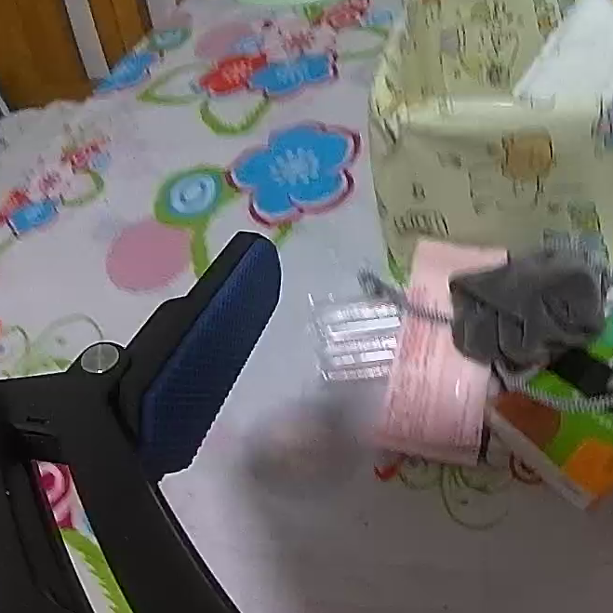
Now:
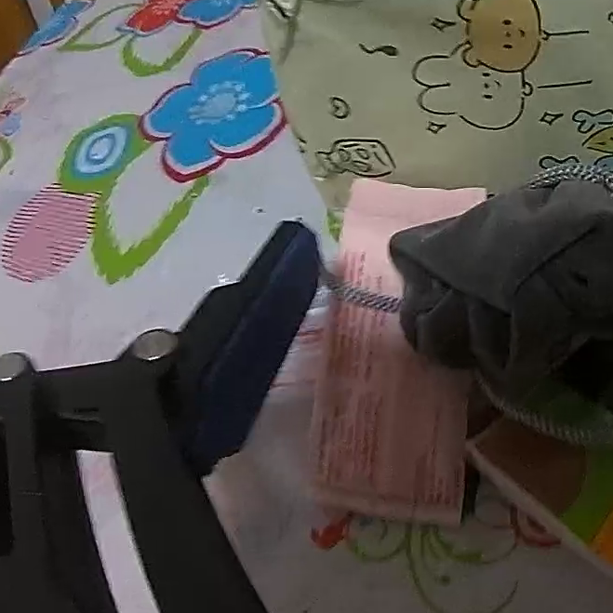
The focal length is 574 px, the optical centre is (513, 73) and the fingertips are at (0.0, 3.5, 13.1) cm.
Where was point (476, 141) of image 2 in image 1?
[504, 219]
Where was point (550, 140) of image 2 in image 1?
[551, 222]
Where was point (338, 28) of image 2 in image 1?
[425, 147]
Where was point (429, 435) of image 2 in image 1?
[462, 400]
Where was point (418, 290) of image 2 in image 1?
[466, 308]
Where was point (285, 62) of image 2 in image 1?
[385, 163]
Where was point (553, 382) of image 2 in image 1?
[543, 370]
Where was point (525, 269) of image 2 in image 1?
[535, 298]
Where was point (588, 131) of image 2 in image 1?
[577, 218]
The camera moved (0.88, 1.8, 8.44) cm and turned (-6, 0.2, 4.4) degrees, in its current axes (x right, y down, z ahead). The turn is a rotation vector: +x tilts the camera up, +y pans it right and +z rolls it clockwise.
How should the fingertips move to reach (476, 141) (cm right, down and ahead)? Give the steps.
Match in image 1: (504, 219)
Lens distortion: small
With the camera's turn undone = (504, 219) rotated by (6, -0.2, -4.4) degrees = (511, 157)
Shift in x = 511 - 476 = 35 px
Pixels from centre = 511 - 513 = -2 px
Depth = (focal length * move right - pixels from centre * move ahead) / shift = (574 * 0.88 - (-2) * 8.44) / 35 = (505.12 - (-16.88)) / 35 = 522 / 35 = 14.9 cm
Right of the camera = (x - centre x) * depth / focal length = (476 - 513) * 14.9 / 574 = -1.0 cm
Down from the camera = (y - centre y) * depth / focal length = (141 - 73) * 14.9 / 574 = 1.8 cm
Offset = (right, down, depth) - fingertips = (-1.0, 1.8, 14.9) - (0.0, 3.5, 13.1) = (-1.0, -1.7, 1.8) cm
Is that point where the fingertips would close? no
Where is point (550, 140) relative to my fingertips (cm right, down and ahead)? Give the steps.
Match in image 1: (551, 222)
Lens distortion: too large to triangulate
Depth by eye ≈ 16.0 cm
Right of the camera = (x - centre x) * depth / focal length = (550 - 513) * 16.0 / 574 = 1.0 cm
Down from the camera = (y - centre y) * depth / focal length = (140 - 73) * 16.0 / 574 = 1.9 cm
Offset = (right, down, depth) - fingertips = (1.0, 1.9, 16.0) - (0.0, 3.5, 13.1) = (1.0, -1.6, 2.9) cm
Is that point where the fingertips would close? no
